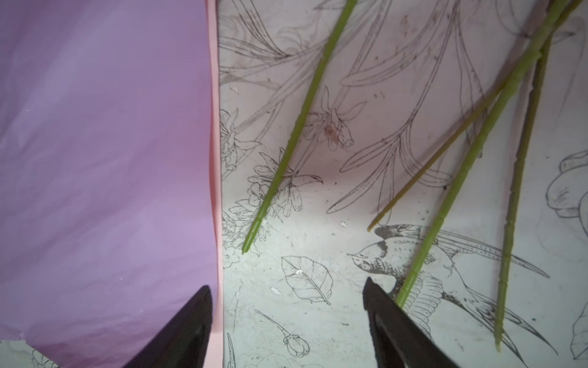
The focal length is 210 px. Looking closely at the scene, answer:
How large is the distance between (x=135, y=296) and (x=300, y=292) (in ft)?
0.505

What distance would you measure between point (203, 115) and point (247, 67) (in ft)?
0.146

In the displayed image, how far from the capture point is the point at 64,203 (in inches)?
7.26

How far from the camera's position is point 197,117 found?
15.0 centimetres

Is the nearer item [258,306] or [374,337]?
[374,337]

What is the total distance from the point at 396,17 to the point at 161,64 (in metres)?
0.158

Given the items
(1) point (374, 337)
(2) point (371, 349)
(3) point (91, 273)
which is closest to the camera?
(1) point (374, 337)

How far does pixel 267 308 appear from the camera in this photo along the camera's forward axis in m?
0.171

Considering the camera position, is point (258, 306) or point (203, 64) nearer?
point (203, 64)

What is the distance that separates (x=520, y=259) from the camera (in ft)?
0.439

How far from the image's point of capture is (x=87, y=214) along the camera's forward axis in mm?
182

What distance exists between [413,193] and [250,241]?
0.118 meters

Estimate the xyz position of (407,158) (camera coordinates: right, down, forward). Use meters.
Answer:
(0.077, -0.012, 0.134)

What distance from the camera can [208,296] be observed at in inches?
3.54

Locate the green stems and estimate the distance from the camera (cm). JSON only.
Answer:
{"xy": [286, 152], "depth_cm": 14.5}

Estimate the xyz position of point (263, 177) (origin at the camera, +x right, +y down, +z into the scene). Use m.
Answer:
(-0.018, -0.001, 0.152)

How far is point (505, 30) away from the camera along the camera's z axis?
0.377 ft

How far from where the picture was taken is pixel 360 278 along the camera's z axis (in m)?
0.154
